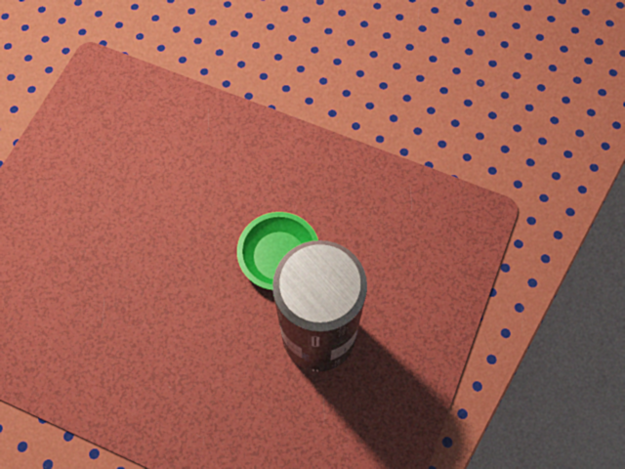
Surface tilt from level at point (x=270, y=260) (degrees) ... 0 degrees
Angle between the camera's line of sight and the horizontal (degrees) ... 69 degrees
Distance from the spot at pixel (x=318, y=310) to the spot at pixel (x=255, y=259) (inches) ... 6.2 inches
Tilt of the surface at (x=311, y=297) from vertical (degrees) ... 90 degrees
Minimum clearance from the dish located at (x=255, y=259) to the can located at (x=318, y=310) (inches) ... 0.4 inches
